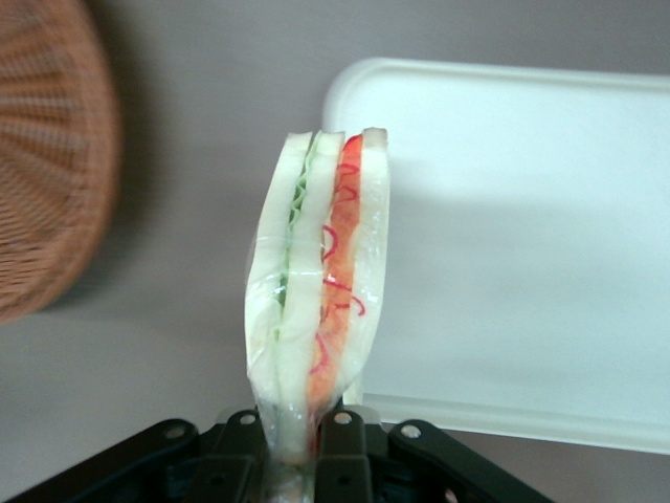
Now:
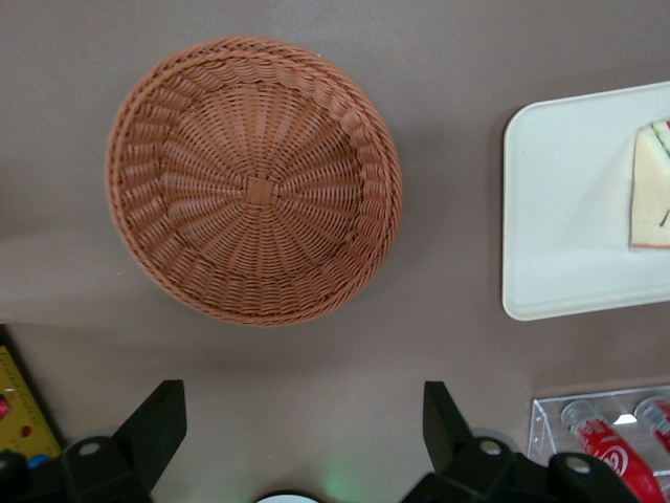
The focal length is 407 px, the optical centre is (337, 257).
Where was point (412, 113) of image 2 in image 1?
[192, 40]
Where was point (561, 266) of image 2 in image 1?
[413, 348]
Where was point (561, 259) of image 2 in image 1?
[414, 336]
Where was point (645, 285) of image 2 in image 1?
[541, 410]
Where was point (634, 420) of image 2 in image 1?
out of view
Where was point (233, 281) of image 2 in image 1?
out of view
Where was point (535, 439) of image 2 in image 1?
out of view
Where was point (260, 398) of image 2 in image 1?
out of view
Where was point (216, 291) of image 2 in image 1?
out of view
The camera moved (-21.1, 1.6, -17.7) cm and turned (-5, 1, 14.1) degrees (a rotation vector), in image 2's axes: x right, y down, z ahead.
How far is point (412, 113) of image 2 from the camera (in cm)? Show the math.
In image 1: (192, 40)
Lens distortion: small
Without the rotation = (192, 40) rotated by (5, -1, -14.1) degrees = (121, 37)
Shift in x = 121 - 412 = -291 px
Pixels from centre = 121 - 337 = -216 px
Depth = (focal length · move right - pixels from centre · move ahead) / shift = (407 · (-21.1) - (-216) · (-17.7)) / (-291) = (-8587.7 - 3823.2) / (-291) = -12410.9 / (-291) = 42.6 cm
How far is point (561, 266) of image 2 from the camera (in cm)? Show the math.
In image 1: (413, 348)
Lens distortion: small
Without the rotation = (413, 348) rotated by (5, -1, -14.1) degrees = (420, 292)
Shift in x = 420 - 561 = -141 px
Pixels from centre = 420 - 337 = 83 px
Depth = (focal length · move right - pixels from centre · move ahead) / shift = (407 · (-21.1) - 83 · (-17.7)) / (-141) = (-8587.7 - (-1469.1)) / (-141) = -7118.6 / (-141) = 50.5 cm
